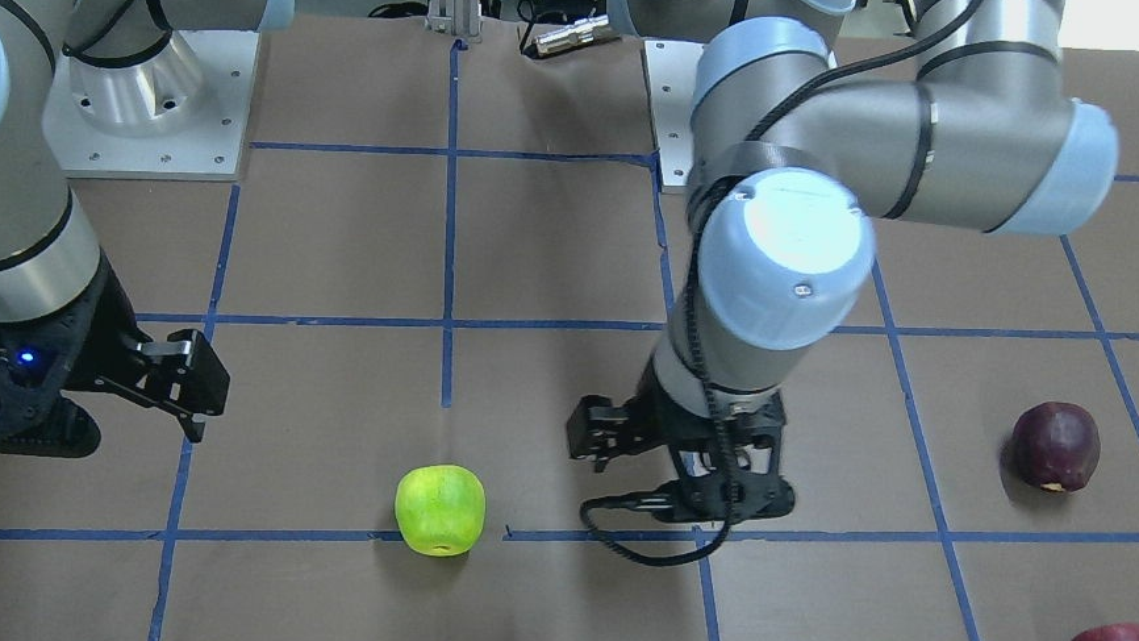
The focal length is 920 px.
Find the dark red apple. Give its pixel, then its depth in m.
(1059, 449), 0.859 m
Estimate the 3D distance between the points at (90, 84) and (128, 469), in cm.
46.0
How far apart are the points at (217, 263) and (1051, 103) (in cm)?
105.8
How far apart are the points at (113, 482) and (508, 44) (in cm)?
72.4
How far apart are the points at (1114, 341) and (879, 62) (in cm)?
66.8
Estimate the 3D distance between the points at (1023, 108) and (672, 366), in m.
0.635
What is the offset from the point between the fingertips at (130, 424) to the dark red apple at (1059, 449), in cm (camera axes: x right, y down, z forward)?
77.3, 3.0, 23.2
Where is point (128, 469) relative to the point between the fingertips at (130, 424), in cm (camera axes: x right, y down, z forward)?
-10.5, 4.9, 24.3
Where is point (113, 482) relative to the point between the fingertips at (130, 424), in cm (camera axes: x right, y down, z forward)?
-11.6, 6.1, 23.7
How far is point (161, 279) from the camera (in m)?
0.983
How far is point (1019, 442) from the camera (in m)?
0.885
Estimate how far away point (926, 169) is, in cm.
48.5
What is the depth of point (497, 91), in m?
1.149
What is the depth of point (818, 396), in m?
0.948
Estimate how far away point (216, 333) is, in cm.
95.2
